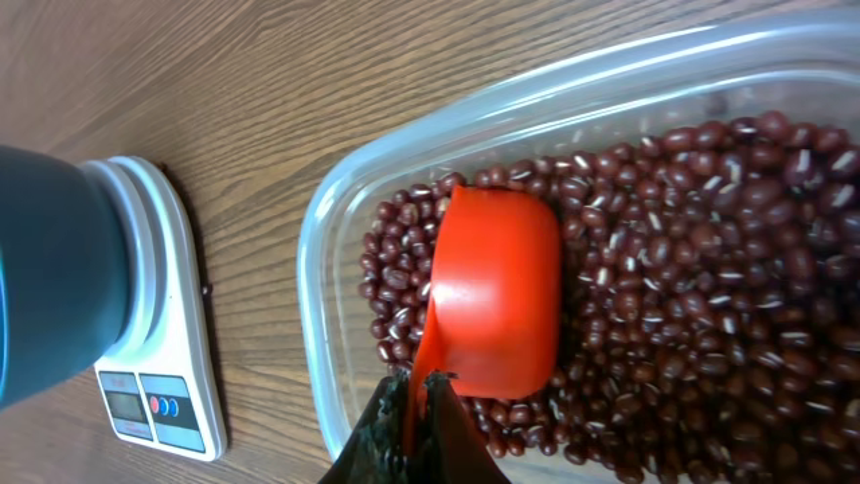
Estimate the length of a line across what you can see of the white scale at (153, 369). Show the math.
Actual span ≈ 21.7 cm
Edge pixels: (119, 156), (168, 450)
Span in pixels = √((168 − 119)² + (450 − 156)²) = 298 px
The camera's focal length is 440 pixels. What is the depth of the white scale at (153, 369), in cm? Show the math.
Distance = focal length × actual span ÷ span in pixels = 440 × 21.7 ÷ 298 = 32.0 cm
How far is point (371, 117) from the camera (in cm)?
21.5
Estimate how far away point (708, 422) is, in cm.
11.2
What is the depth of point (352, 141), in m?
0.22
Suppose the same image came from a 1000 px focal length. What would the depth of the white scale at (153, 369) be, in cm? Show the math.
Distance = focal length × actual span ÷ span in pixels = 1000 × 21.7 ÷ 298 = 72.8 cm
